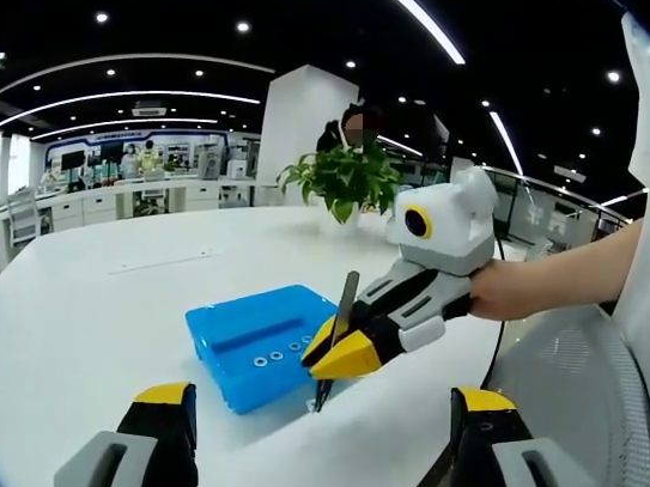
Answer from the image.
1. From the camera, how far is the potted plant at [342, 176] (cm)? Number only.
70
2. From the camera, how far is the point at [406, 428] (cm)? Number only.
19
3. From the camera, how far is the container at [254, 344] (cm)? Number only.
28
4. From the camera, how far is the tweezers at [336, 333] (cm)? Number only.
17
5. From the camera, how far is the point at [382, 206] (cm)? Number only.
80
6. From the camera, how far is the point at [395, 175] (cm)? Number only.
79
